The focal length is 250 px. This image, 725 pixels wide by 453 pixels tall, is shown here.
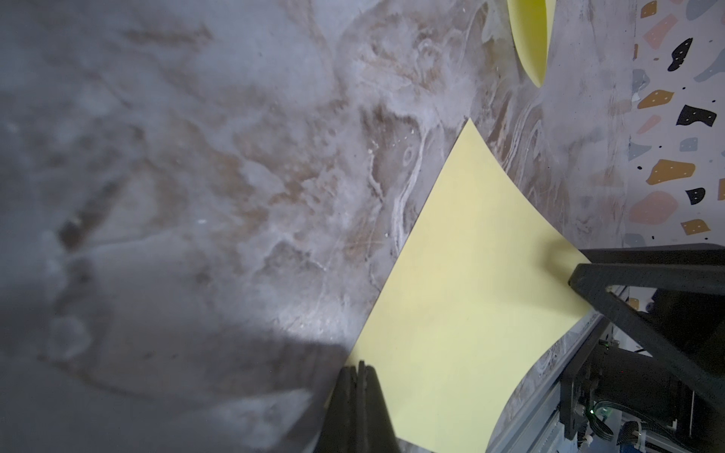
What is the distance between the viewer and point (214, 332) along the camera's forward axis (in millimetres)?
69

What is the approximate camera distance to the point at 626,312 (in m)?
0.138

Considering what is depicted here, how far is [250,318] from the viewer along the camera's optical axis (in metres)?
0.074

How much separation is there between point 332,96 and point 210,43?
3.6 cm

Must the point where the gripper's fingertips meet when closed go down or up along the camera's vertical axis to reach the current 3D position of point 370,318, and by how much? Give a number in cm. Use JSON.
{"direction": "up", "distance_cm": 1.9}

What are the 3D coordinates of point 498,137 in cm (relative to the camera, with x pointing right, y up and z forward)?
(8.9, 5.6, 15.9)

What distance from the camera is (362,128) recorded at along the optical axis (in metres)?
0.095

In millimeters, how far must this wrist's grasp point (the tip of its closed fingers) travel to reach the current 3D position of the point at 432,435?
71

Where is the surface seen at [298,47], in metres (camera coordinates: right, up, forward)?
(-0.018, 0.054, 0.079)

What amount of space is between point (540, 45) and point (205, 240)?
0.712 ft

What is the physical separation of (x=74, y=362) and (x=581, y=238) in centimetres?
38.5

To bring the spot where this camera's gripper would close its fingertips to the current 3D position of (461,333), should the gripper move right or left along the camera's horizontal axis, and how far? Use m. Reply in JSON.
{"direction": "right", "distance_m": 0.058}

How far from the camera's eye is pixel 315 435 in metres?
0.089

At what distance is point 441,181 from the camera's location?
4.96 inches

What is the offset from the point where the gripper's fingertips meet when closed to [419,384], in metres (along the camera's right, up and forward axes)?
(0.030, -0.018, 0.027)

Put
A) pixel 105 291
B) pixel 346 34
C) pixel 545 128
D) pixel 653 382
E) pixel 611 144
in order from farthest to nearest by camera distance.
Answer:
1. pixel 611 144
2. pixel 653 382
3. pixel 545 128
4. pixel 346 34
5. pixel 105 291

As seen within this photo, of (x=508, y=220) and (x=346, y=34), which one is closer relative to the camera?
(x=346, y=34)

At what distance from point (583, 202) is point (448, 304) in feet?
0.852

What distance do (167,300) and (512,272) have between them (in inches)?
7.45

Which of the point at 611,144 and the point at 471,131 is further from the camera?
the point at 611,144

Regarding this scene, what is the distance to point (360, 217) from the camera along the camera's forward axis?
0.097 meters

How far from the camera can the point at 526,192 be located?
0.613 ft

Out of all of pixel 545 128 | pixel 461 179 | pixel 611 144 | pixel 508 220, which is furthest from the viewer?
pixel 611 144

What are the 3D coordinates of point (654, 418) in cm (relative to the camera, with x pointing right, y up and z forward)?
(30.7, -17.7, 26.0)

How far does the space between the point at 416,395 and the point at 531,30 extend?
213 mm

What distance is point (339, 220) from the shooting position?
9.1cm

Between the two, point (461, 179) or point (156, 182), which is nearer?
point (156, 182)
